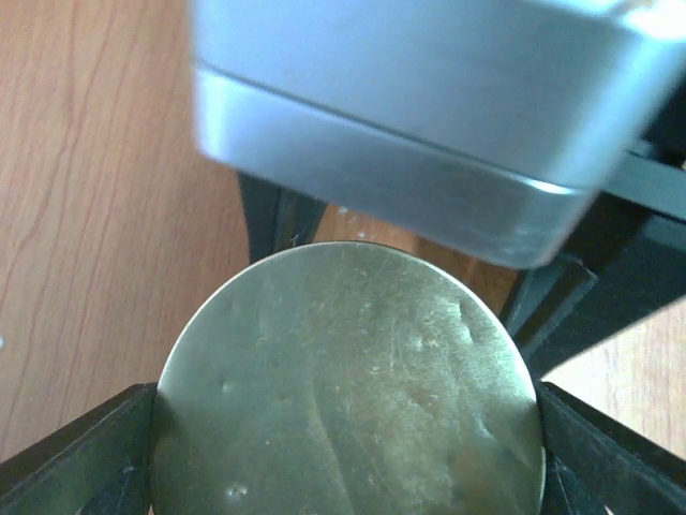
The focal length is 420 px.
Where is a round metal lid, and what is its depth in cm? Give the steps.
Pixel: (341, 380)
Edges: (161, 378), (528, 378)
Size in the image = 528 − 161 = 367 px
Physical size ≈ 7.8 cm
Depth = focal length × physical size ÷ size in the image = 420 × 7.8 ÷ 367 = 8.9 cm
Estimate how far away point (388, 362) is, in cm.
8.9
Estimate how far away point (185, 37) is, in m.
0.177
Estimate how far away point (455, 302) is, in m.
0.090
